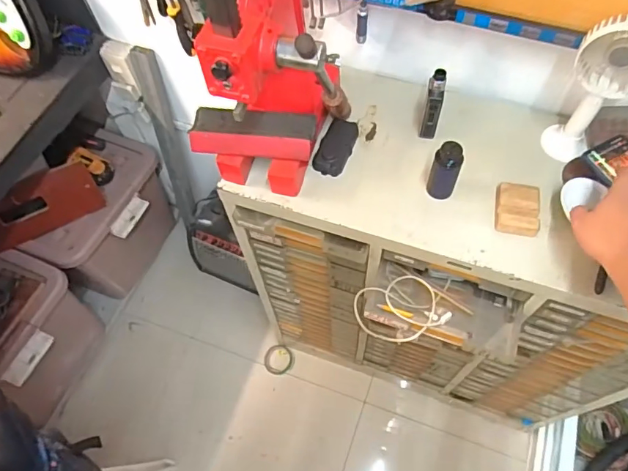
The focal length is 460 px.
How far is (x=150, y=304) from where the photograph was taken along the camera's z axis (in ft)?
5.42

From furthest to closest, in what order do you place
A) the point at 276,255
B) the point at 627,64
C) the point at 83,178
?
the point at 83,178 > the point at 276,255 > the point at 627,64

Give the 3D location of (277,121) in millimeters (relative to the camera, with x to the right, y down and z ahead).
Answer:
(-57, -181, 728)

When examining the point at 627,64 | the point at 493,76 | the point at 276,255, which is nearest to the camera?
the point at 627,64

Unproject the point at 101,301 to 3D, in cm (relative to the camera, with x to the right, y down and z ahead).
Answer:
(-72.3, 22.5, 160.0)

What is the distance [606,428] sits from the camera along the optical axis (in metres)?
1.42

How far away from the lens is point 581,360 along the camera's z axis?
31.69 inches

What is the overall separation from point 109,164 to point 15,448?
0.92m

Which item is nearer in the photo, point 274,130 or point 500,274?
point 500,274

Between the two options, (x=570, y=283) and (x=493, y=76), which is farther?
(x=493, y=76)

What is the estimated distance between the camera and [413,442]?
1.37 metres

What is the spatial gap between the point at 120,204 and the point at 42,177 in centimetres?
20.4

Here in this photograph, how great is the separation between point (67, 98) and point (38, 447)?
0.74 meters

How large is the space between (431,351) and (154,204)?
1016 mm

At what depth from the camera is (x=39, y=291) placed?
1218mm

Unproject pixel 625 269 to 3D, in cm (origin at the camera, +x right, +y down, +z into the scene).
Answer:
(33.6, 3.7, 48.0)

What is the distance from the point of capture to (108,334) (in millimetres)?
1539

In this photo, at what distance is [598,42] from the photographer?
0.62m

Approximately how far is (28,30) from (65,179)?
0.41m

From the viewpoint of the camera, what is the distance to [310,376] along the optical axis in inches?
57.43

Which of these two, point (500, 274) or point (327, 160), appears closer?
point (500, 274)

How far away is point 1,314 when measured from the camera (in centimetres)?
115.2

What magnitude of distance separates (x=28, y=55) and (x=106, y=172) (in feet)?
1.35
